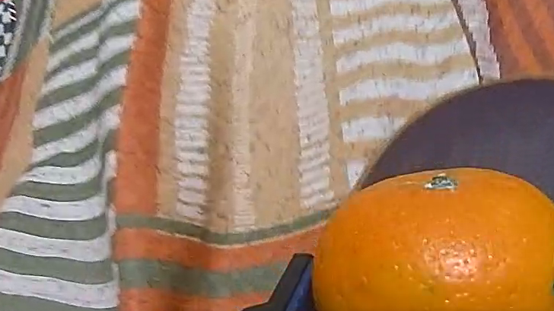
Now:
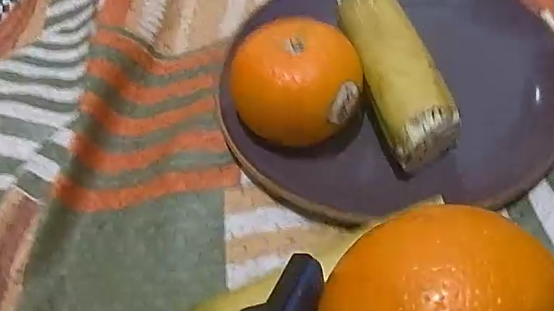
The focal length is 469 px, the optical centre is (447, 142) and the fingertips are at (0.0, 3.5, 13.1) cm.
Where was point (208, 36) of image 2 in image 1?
[283, 199]
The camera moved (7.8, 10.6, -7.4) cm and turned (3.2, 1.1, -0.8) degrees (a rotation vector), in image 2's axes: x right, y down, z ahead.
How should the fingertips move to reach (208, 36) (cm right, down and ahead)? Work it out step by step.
Match in image 1: (283, 199)
Lens distortion: too large to triangulate
Depth ≈ 27.2 cm
Right of the camera ≈ -15.6 cm
Down from the camera ≈ -6.9 cm
Offset = (right, down, depth) - fingertips = (-15.6, -6.9, 27.2) - (0.0, 3.5, 13.1) = (-15.6, -10.4, 14.1) cm
Between the fingers? no
